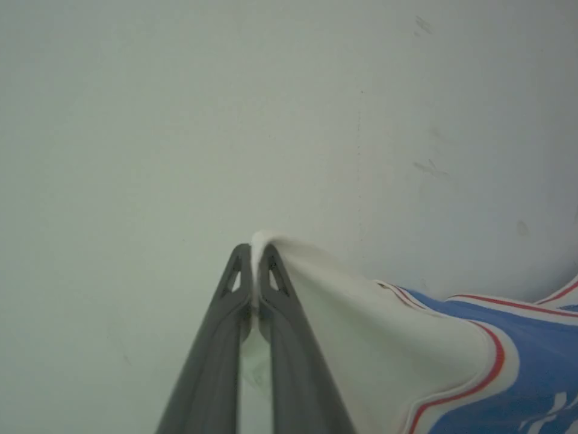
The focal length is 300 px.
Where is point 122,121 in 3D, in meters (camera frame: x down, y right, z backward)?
(-0.061, -0.107, -0.179)

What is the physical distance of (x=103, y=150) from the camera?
176mm

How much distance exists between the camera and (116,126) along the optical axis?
0.585 ft

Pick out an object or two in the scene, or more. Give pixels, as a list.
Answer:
- T-shirt [543, 343]

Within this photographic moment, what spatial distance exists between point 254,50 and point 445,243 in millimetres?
192

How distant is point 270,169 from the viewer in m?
0.196

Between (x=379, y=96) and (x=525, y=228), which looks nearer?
(x=379, y=96)

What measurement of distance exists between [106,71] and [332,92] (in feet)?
0.504

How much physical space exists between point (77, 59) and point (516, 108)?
31.5 centimetres

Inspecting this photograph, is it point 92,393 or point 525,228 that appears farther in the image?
point 525,228

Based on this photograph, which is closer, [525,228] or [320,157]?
[320,157]

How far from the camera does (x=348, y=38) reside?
19.4 cm

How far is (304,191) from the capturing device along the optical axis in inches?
7.99

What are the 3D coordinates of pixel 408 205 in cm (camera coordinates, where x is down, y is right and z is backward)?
(-0.8, 8.4, -21.8)

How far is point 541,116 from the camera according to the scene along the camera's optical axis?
0.228 metres

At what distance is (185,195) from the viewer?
0.620 ft

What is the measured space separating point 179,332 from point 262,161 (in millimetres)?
133

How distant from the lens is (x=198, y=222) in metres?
0.193
